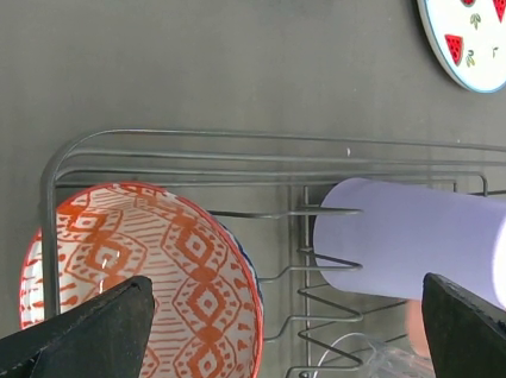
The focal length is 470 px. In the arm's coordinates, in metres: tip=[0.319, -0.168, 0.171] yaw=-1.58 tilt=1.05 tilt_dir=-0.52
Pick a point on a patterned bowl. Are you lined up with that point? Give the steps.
Patterned bowl: pixel (195, 319)
Where the gripper would land, going straight down: (142, 262)
Offset right in the image: about 0.020 m
Offset up in the image: about -0.030 m
Image right, in the arm's axes = (cos(yaw), sin(yaw)) = (cos(-1.58), sin(-1.58)) = (-0.009, -1.000)
Image up, in the arm's axes = (-sin(yaw), cos(yaw)) = (1.000, -0.009)
Move = offset right * image right + offset up * image up = 0.020 * (-0.009, -1.000) + (-0.030) * (1.000, -0.009) = (-0.030, -0.020) m
New position = tip + move = (0.319, -0.168) + (-0.030, -0.020) = (0.289, -0.188) m
Length of the move = sqrt((-0.030)^2 + (-0.020)^2) = 0.036 m
Lined up (within 0.02 m)? 0.036 >= 0.02, so no
